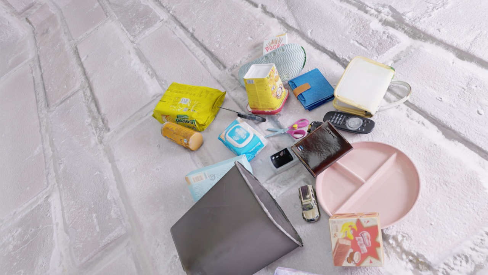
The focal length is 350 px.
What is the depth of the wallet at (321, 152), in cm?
86.3
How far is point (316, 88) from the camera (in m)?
1.015
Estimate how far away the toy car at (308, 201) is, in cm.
83.2
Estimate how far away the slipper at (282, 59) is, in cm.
111.0
